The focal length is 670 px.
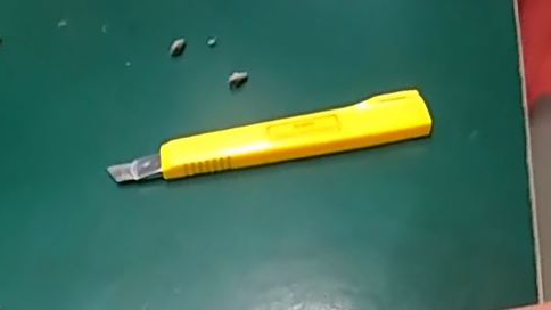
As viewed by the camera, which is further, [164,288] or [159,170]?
[159,170]

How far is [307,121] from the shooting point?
0.284 metres

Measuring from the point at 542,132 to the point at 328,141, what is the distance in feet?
3.556

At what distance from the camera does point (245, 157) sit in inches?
10.98

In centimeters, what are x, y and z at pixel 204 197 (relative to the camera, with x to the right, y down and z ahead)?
(-2.9, 1.7, 27.4)

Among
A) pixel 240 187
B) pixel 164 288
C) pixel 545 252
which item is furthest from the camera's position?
pixel 545 252

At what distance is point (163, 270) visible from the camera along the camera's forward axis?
255mm

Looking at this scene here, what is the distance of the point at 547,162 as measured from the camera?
51.36 inches

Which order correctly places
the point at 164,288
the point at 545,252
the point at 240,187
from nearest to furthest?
the point at 164,288
the point at 240,187
the point at 545,252

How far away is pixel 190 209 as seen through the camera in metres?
0.271

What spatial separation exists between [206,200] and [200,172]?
0.014 metres

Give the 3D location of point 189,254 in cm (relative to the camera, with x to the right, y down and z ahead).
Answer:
(-3.3, 3.8, 26.0)

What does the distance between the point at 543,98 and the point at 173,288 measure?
1079mm

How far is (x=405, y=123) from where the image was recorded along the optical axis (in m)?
0.286

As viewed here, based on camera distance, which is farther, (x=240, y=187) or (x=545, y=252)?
(x=545, y=252)

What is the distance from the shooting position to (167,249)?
0.260 metres

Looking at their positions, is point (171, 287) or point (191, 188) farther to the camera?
point (191, 188)

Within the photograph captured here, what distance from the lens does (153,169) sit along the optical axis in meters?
0.279

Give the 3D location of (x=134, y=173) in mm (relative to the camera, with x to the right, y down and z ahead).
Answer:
(-59, 8, 282)

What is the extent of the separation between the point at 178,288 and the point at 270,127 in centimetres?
7.7

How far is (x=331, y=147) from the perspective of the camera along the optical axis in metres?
0.281

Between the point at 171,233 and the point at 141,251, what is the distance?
0.013 meters

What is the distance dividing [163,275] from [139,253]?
0.015 metres
